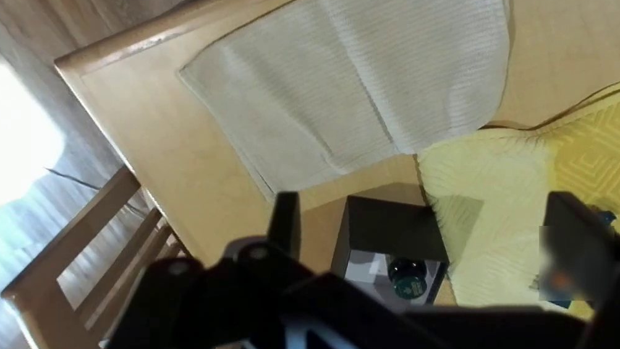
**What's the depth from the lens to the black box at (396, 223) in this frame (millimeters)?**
577 millimeters.

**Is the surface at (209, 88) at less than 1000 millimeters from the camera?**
Yes.

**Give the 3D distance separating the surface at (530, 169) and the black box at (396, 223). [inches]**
7.3 inches.

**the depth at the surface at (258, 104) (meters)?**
0.541 meters.

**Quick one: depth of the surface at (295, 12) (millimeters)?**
480 millimeters.

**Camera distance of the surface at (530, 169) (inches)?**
22.3 inches.

